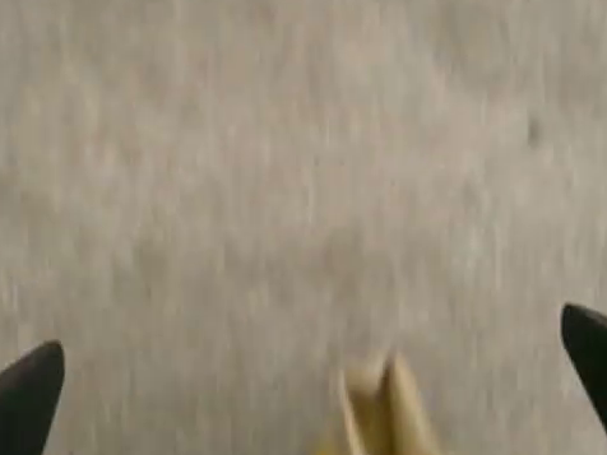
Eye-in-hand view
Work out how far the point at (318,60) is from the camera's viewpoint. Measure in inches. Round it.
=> 14 in.
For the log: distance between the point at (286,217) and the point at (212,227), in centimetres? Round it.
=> 4 cm.
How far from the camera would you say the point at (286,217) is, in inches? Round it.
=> 12 in.
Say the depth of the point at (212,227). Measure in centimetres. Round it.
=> 28 cm.
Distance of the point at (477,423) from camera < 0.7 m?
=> Yes.
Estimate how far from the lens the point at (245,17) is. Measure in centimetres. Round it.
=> 35 cm.
